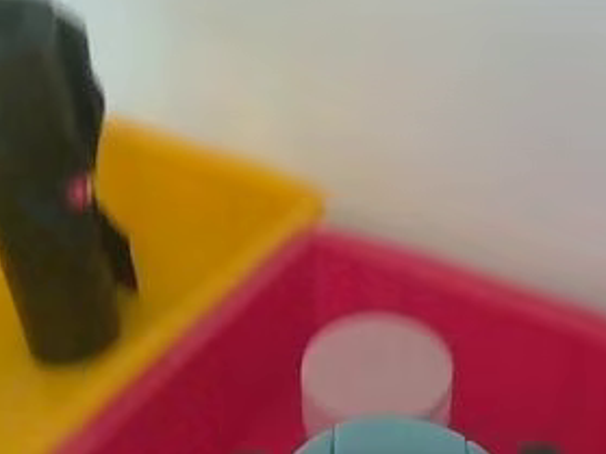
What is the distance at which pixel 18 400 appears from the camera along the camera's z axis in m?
0.377

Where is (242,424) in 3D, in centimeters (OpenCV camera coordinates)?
(-2.4, 8.0, 34.0)

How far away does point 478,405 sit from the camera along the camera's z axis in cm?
33.8

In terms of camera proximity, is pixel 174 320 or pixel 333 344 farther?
pixel 174 320

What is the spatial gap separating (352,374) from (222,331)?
6.3cm

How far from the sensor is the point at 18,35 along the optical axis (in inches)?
11.95

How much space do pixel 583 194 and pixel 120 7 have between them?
285 millimetres

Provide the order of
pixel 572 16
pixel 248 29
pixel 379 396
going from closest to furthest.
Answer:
pixel 379 396, pixel 572 16, pixel 248 29

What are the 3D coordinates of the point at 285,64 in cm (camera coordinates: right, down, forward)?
(-0.8, -8.4, 45.7)

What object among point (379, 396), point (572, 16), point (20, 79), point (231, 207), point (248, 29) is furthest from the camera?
point (248, 29)

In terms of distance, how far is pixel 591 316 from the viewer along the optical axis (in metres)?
0.308

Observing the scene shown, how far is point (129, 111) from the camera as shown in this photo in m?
0.545

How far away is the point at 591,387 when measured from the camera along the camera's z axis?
0.304 meters

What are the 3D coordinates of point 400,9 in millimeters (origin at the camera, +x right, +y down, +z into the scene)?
(46, -100, 401)

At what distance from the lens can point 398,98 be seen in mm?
425

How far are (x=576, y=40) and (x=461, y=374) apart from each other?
5.85 inches

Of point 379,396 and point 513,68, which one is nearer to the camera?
point 379,396

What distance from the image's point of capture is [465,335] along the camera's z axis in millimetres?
325

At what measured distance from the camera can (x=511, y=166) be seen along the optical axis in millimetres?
405

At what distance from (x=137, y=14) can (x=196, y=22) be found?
44 mm

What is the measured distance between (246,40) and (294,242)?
0.517 feet

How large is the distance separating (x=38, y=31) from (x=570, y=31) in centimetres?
21.0

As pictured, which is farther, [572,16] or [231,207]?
[231,207]
